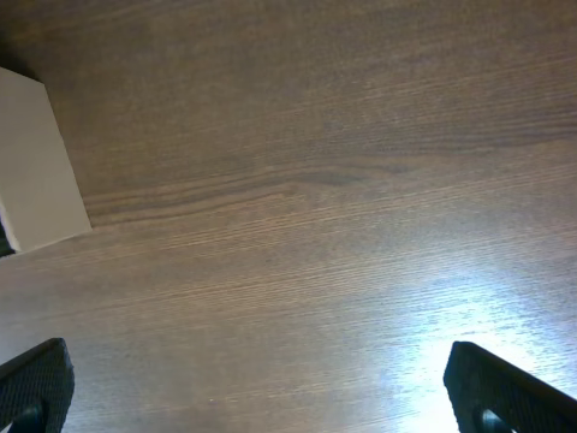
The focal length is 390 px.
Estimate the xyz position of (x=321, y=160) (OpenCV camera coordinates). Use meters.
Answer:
(0.028, -0.048, 0.338)

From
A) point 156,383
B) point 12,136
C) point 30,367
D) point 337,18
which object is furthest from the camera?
point 156,383

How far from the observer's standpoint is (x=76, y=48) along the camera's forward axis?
0.325 m

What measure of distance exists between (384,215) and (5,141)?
0.297m

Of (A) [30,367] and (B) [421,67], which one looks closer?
(A) [30,367]

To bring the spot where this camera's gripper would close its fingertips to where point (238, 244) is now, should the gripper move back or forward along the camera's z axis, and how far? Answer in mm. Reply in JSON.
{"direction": "forward", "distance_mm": 250}

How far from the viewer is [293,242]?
345mm

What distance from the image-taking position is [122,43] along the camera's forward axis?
0.325 metres

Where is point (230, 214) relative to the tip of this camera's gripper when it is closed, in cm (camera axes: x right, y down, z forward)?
(-4.5, -3.6, 24.7)

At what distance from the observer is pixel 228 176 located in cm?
33.8

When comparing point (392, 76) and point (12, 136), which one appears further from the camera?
point (392, 76)

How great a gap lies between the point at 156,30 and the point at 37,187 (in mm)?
163

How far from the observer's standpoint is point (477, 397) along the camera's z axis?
0.280 ft

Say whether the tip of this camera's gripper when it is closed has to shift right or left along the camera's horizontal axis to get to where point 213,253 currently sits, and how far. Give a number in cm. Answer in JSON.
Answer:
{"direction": "left", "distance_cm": 6.1}

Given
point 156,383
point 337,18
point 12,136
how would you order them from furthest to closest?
1. point 156,383
2. point 337,18
3. point 12,136

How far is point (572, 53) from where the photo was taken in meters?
0.333

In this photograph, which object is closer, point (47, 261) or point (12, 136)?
point (12, 136)

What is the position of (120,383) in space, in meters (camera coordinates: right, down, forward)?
(-0.158, 0.157, 0.355)

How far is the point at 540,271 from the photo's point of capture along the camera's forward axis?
1.150 feet

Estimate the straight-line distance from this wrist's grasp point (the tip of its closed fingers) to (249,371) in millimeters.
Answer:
284

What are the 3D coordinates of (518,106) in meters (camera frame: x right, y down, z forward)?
(0.191, -0.092, 0.336)

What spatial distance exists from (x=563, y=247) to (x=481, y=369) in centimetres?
32.8

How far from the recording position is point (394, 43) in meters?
0.329

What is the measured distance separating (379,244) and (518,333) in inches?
5.79

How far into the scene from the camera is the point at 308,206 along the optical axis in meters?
0.342

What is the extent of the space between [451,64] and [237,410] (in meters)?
0.359

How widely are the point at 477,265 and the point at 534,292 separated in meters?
0.055
